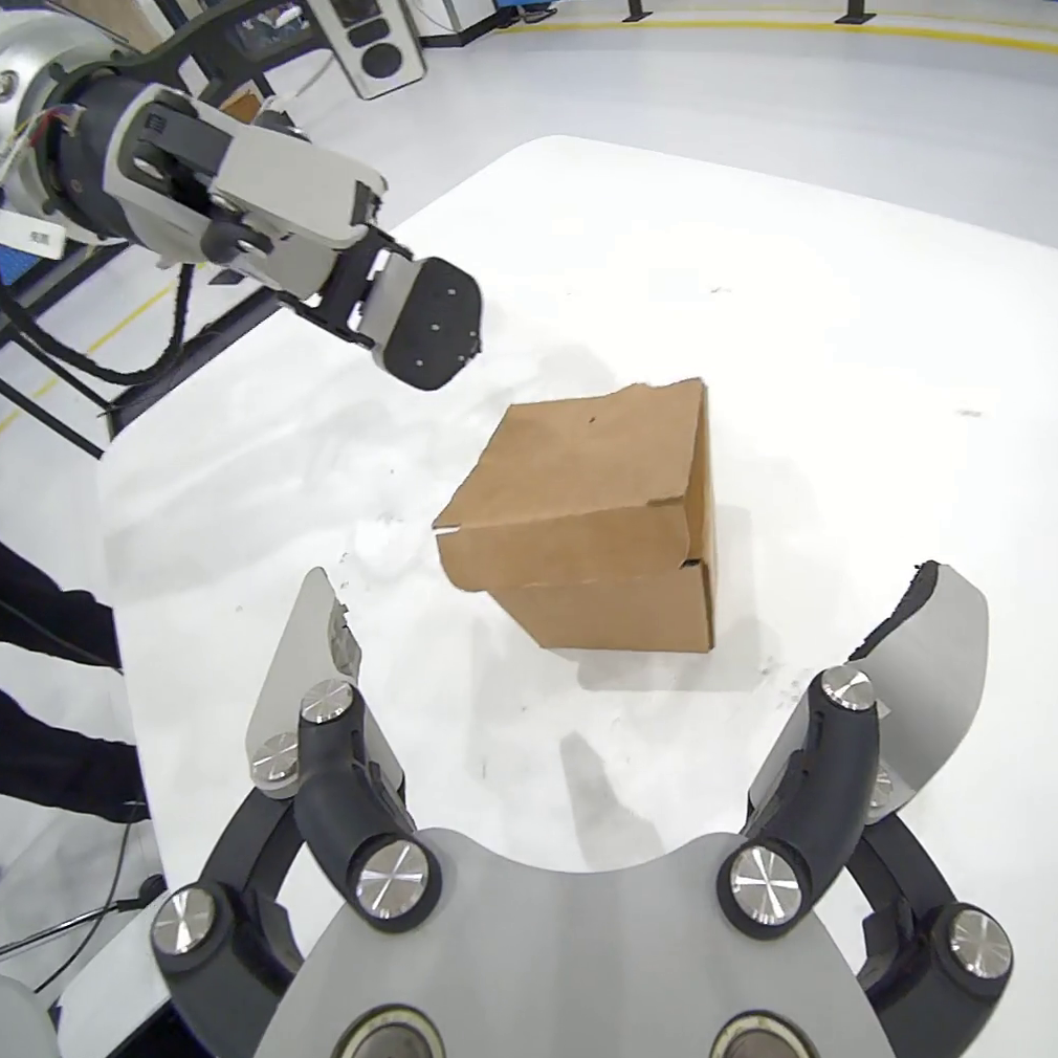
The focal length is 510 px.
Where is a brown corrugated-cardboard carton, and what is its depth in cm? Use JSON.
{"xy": [582, 516], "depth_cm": 14.5}
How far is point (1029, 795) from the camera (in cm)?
16.3
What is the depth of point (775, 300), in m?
0.319
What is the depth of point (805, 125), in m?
1.632
